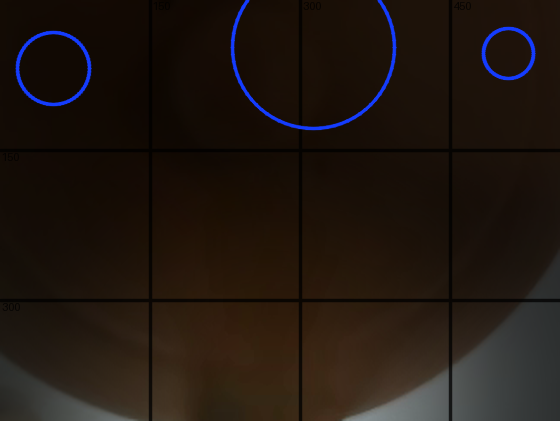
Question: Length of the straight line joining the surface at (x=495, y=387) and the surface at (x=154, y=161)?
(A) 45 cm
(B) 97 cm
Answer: A

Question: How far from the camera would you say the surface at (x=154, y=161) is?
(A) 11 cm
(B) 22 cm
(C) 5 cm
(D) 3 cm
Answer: A

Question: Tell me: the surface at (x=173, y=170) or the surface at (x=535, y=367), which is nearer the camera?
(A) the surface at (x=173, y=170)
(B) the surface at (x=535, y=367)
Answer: A

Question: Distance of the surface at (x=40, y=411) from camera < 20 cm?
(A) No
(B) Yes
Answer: A

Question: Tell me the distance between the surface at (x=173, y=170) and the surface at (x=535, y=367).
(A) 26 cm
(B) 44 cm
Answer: B

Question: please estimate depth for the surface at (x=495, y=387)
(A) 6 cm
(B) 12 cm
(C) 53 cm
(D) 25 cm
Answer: C

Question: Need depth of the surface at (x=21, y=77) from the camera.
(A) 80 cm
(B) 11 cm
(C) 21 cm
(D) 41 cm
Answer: B

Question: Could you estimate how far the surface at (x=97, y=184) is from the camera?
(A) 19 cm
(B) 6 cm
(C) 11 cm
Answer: C

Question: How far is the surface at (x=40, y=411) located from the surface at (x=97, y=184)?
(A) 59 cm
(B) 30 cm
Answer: B

